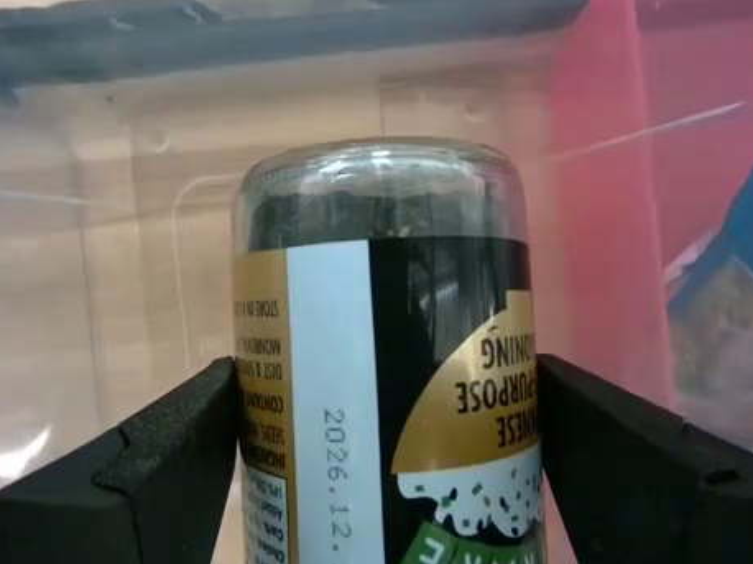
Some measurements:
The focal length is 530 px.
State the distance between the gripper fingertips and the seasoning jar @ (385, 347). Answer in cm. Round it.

Around 3 centimetres.

